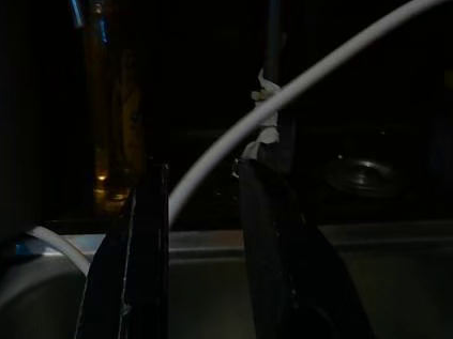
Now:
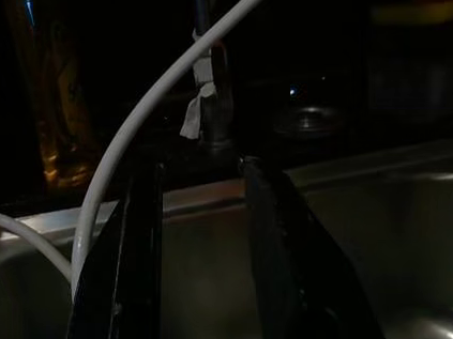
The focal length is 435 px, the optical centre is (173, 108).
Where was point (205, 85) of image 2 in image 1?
[266, 129]
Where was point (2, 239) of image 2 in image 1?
[46, 254]
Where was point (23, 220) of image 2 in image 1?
[68, 238]
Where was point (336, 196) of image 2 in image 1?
[387, 262]
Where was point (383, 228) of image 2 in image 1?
[432, 302]
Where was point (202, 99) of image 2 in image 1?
[262, 145]
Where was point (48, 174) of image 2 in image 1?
[98, 193]
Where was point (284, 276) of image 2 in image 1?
on the gripper
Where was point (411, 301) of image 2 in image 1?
out of view
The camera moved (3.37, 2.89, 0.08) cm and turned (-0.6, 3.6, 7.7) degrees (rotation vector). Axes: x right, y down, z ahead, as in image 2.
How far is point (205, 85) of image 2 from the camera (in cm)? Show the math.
In image 1: (266, 129)
Lens distortion: small
Corrected for the turn = (266, 129) rotated by (0.6, -3.6, -7.7) degrees = (239, 114)
Disparity in x = 239 - 205 = 34 px
Pixels from centre = 239 - 173 = 66 px
Depth = (focal length * move right - pixels from centre * move ahead) / disparity = (435 * 3.37 - 66 * 0.08) / 34 = (1465.95 - 5.28) / 34 = 1460.67 / 34 = 43.0 cm
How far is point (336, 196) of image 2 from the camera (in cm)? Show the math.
In image 1: (387, 262)
Lens distortion: small
Corrected for the turn = (387, 262) rotated by (0.6, -3.6, -7.7) degrees = (371, 225)
Disparity in x = 371 - 336 = 35 px
Pixels from centre = 371 - 173 = 198 px
Depth = (focal length * move right - pixels from centre * move ahead) / disparity = (435 * 3.37 - 198 * 0.08) / 35 = (1465.95 - 15.84) / 35 = 1450.11 / 35 = 41.4 cm
